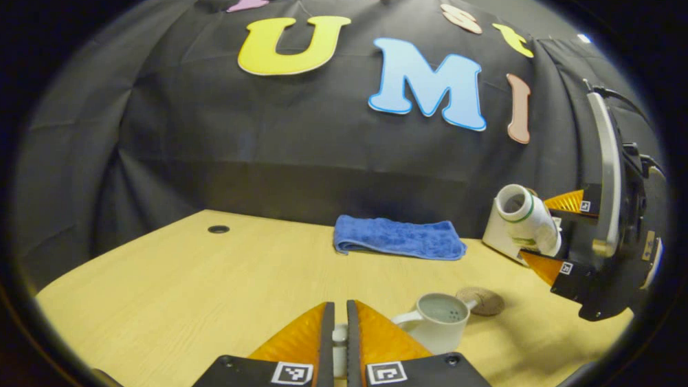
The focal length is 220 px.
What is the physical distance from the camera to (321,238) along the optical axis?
53.4 cm

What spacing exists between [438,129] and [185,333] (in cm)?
74.9

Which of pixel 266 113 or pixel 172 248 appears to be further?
pixel 266 113

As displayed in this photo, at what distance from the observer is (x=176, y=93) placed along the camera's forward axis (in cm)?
47.2

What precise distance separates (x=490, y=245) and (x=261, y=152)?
760mm

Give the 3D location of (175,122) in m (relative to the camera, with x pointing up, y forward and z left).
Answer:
(0.270, 0.499, 0.525)

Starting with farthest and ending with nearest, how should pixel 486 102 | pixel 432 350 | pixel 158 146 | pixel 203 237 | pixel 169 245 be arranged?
pixel 486 102, pixel 158 146, pixel 203 237, pixel 169 245, pixel 432 350

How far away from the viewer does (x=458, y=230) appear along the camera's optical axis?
632mm

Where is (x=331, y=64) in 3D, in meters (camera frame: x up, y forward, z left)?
(0.448, 0.552, 0.033)

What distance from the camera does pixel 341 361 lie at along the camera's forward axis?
6.8cm

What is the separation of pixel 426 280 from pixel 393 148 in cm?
40.4

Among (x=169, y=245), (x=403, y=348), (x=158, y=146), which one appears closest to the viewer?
(x=403, y=348)

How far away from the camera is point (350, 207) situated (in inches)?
24.59

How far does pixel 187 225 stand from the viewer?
479 millimetres

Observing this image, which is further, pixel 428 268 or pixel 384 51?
pixel 384 51

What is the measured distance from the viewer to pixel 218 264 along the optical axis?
330 millimetres

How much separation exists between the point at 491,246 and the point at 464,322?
20.01 inches

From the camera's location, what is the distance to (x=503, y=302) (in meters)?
0.263

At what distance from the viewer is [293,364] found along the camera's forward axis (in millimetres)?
56

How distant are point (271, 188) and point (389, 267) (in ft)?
1.332

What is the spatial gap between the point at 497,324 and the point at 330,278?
0.305 meters

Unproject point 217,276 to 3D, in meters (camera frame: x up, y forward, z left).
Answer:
(-0.152, 0.289, 0.208)

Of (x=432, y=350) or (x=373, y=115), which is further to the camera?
(x=373, y=115)
